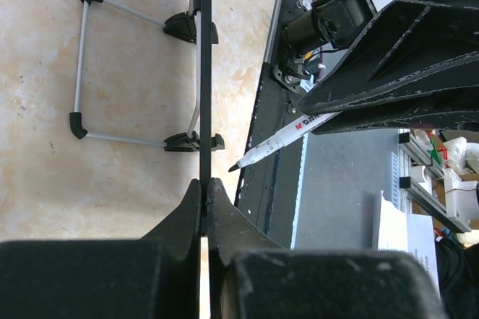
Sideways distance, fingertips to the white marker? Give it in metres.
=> That's 0.046 m right.
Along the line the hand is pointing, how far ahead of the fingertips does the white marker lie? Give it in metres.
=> That'd be 0.038 m.
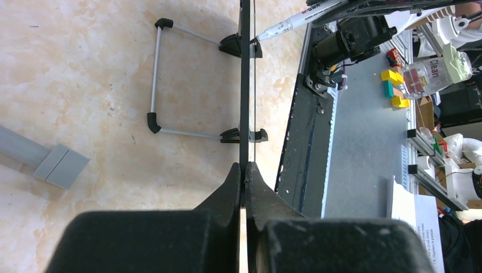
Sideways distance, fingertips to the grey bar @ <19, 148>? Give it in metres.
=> That's 0.192 m left.
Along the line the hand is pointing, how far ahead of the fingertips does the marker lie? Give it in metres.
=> That'd be 0.112 m.
